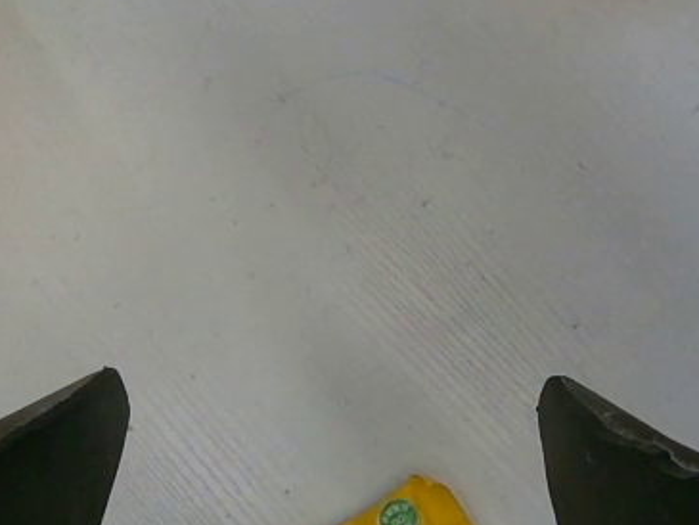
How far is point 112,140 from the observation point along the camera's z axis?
33.3cm

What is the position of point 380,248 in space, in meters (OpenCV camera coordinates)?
(0.013, -0.006, 0.322)

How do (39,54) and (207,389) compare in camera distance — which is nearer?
(207,389)

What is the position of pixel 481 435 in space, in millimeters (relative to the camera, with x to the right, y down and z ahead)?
(56, 73, 310)

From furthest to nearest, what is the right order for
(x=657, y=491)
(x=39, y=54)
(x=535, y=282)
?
(x=39, y=54), (x=535, y=282), (x=657, y=491)

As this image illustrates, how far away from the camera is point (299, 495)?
1.019 ft

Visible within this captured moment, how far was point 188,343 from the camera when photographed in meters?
0.320

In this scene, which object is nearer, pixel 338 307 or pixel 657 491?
pixel 657 491

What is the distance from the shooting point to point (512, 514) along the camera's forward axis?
0.306 metres

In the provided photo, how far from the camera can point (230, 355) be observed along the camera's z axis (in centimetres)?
31.9

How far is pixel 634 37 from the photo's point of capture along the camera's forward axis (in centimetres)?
32.8

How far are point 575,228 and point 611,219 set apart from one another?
1.6 cm

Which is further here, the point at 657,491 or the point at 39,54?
the point at 39,54

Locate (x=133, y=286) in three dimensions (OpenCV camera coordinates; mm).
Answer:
(-93, 11, 324)

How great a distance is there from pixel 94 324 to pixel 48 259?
1.39 inches

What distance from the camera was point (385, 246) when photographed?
1.056 ft

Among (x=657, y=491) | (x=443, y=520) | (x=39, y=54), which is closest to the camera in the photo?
(x=657, y=491)

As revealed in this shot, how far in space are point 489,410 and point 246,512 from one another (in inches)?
4.37

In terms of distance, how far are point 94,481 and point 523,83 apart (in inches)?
10.15

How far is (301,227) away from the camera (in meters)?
0.325

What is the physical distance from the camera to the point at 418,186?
1.064 feet

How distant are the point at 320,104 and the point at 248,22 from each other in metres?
0.049
